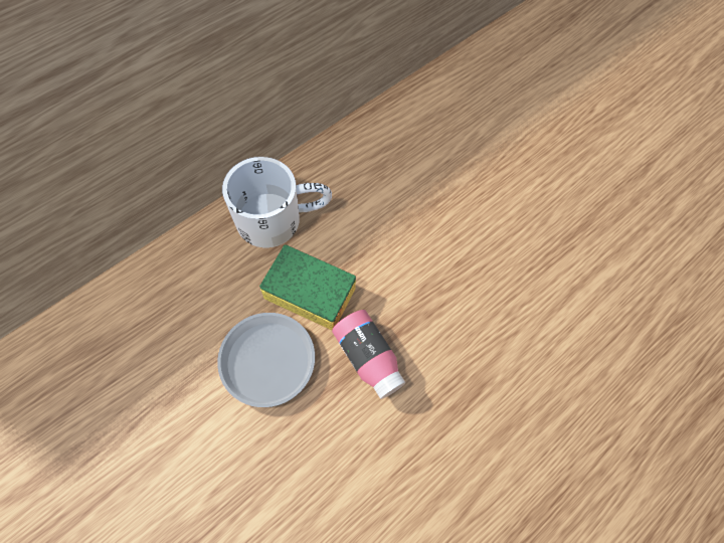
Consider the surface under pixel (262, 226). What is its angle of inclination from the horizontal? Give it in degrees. 89
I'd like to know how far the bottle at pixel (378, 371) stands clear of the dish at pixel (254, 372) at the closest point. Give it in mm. 23
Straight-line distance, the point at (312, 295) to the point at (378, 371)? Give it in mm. 106
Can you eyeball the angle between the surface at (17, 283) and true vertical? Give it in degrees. 0
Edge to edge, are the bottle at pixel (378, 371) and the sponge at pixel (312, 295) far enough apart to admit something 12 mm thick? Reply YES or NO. NO
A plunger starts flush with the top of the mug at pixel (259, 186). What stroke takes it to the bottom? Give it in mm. 66
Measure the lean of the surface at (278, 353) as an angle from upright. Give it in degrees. 90
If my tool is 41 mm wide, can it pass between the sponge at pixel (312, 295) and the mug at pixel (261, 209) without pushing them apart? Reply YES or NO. NO
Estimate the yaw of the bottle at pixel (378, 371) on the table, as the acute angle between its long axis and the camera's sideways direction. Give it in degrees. 58
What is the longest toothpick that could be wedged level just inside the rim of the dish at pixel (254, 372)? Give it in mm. 93
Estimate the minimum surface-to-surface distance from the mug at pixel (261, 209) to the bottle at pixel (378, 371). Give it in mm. 126
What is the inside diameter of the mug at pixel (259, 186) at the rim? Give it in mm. 68
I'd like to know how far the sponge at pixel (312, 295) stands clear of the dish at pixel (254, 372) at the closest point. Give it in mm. 10
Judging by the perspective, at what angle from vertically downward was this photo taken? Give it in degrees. 24
